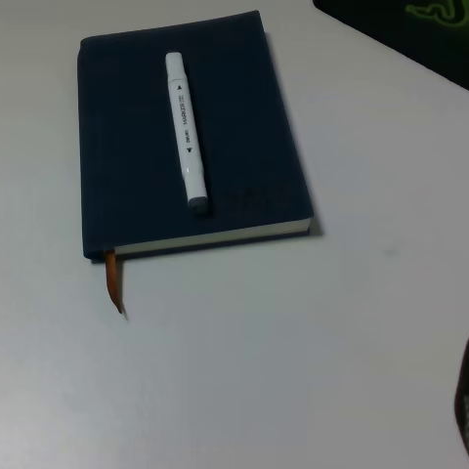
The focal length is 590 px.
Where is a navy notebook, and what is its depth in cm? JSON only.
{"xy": [137, 214], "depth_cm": 40.2}
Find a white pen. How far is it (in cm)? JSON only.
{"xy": [187, 139], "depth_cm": 41.8}
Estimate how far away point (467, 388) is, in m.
0.10
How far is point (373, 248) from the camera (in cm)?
39.8
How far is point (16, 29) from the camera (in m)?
0.55
